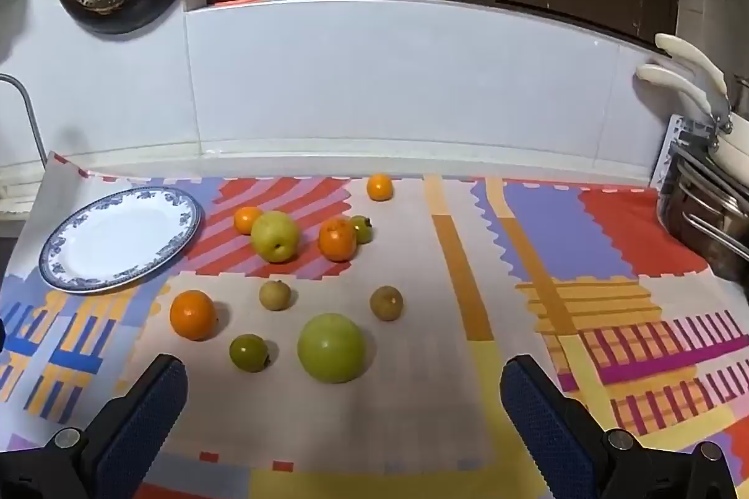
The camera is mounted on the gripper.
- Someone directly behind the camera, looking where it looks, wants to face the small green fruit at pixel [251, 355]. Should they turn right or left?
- left
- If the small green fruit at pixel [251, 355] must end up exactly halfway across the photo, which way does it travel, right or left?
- right
